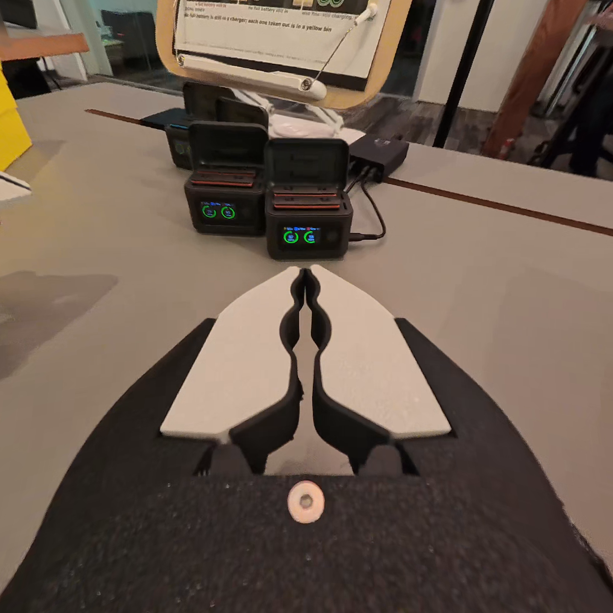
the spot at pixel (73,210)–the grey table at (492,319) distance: 42.5 centimetres
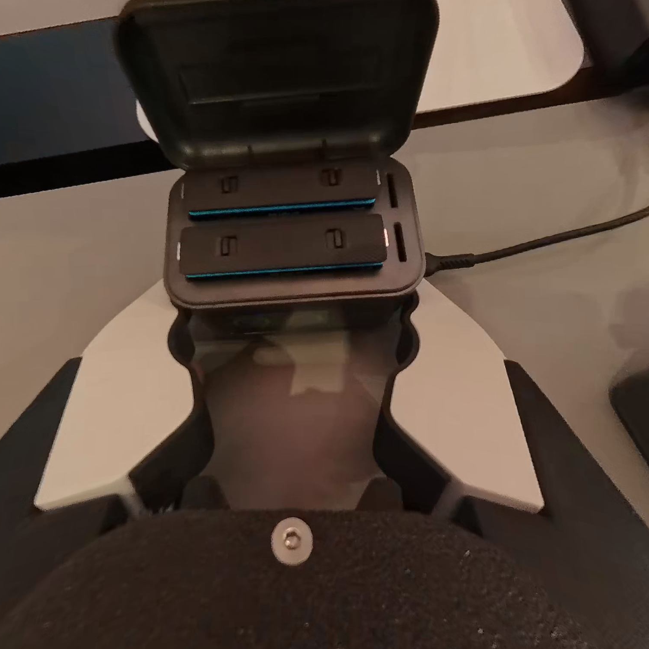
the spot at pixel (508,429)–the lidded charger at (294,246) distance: 6.5 centimetres
